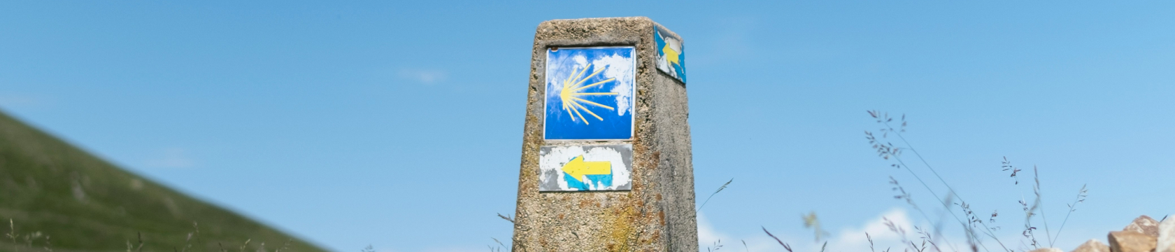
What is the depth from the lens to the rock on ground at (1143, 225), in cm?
434.8
